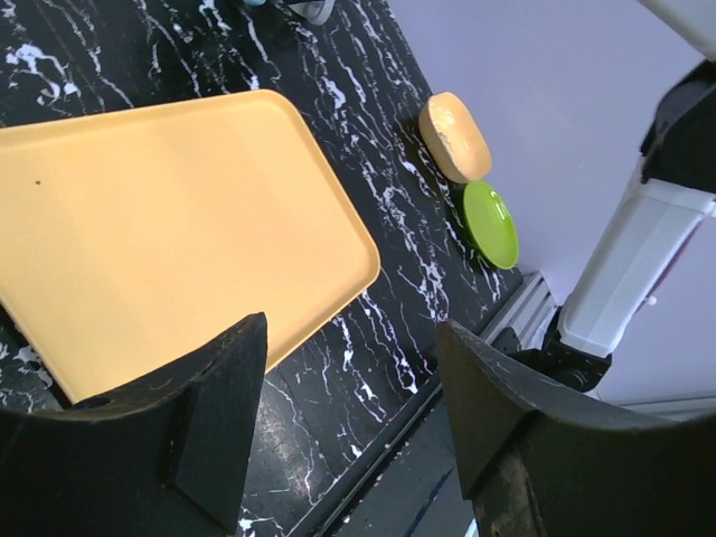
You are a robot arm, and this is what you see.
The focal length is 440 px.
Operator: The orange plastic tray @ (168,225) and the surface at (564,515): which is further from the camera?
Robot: The orange plastic tray @ (168,225)
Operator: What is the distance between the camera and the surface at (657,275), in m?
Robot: Around 0.378 m
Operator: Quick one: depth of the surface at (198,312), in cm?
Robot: Around 31.9 cm
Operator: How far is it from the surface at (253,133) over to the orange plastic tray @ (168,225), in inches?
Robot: Around 5.4 in
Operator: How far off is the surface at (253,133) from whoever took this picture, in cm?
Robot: Around 41.2 cm
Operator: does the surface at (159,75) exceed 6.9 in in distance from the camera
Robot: Yep
